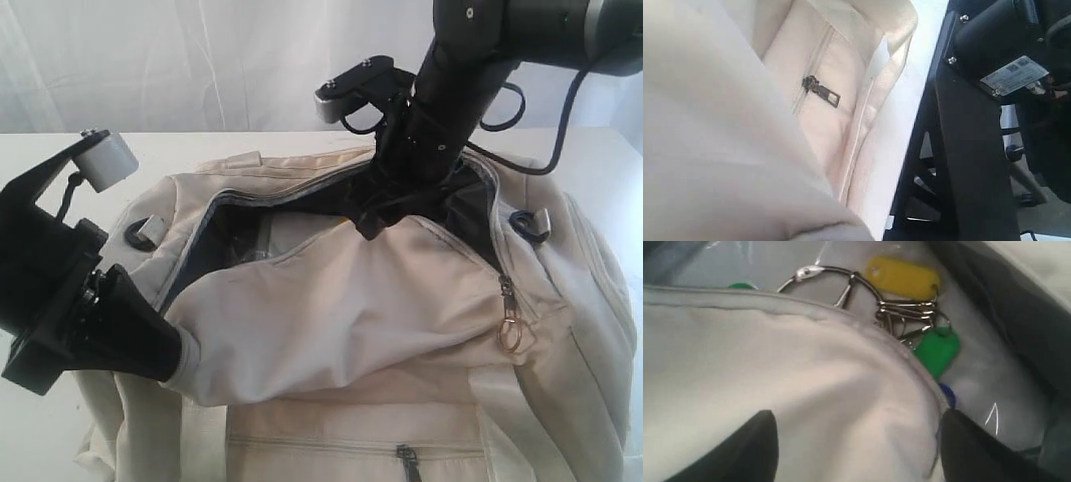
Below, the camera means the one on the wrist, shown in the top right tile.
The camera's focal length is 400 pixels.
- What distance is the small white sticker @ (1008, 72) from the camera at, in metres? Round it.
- About 0.46 m
